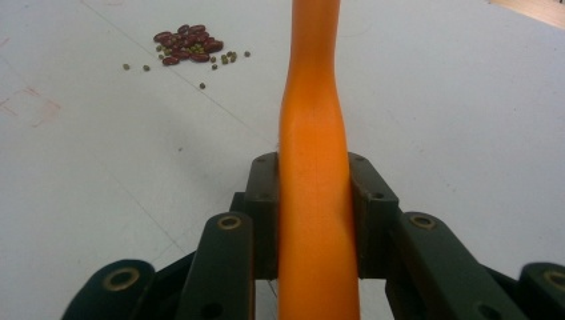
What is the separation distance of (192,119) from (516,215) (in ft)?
0.771

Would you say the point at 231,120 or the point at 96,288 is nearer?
the point at 96,288

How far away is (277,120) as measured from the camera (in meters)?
0.225

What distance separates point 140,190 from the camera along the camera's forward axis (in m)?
0.193

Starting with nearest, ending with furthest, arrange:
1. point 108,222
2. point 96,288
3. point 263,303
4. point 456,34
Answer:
point 96,288
point 263,303
point 108,222
point 456,34

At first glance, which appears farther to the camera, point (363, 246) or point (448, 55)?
point (448, 55)

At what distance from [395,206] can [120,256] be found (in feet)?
0.540

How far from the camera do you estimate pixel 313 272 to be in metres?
0.075

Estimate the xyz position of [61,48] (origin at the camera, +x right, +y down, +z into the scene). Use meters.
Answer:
(-0.200, -0.101, 0.262)

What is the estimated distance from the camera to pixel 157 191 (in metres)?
0.193

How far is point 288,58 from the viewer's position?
262 mm

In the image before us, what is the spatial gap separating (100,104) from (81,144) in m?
0.038

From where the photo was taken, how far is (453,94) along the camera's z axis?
243 millimetres

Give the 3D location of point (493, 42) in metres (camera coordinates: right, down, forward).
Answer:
(0.206, -0.114, 0.279)

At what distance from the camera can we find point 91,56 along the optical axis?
25.7 centimetres

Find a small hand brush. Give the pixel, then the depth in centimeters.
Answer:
[313, 200], 8.4 centimeters

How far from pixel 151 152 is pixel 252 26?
16.2cm

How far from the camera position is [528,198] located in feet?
0.636
